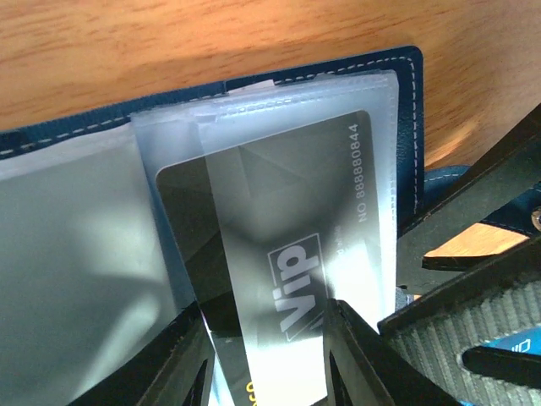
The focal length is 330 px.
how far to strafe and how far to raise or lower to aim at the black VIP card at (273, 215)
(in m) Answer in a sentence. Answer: Getting the TCP in line with the black VIP card at (273, 215) takes 0.001 metres to the right and 0.034 metres up.
